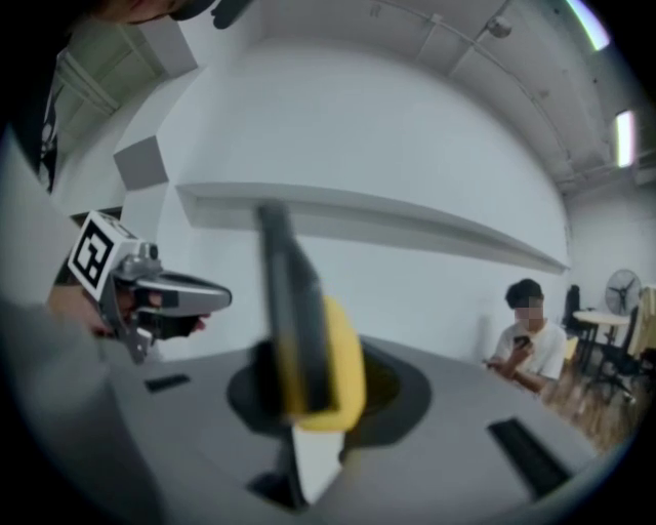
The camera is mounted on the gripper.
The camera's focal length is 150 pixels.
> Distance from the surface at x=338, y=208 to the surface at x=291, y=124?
16.2 in
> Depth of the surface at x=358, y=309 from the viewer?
26.3 in
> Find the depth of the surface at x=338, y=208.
26.5 in
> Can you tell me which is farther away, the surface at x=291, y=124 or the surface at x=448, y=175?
the surface at x=448, y=175
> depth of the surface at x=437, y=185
22.0 in
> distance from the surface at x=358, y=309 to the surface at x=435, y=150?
33.5 in
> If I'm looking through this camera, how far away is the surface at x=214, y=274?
23.8 in
